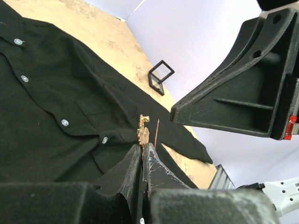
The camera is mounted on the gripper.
> Depth to the spot at pixel [78, 68], please. Measure in cm. Format: JSON
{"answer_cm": 39.4}
> Length of the straight line joining the brooch at [143, 132] and the spot at pixel [7, 178]? Measure in cm. Format: JSON
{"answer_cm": 16.4}
> Is the spot at pixel [7, 178] further away from the camera than the spot at pixel [185, 56]? Format: JSON
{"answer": false}
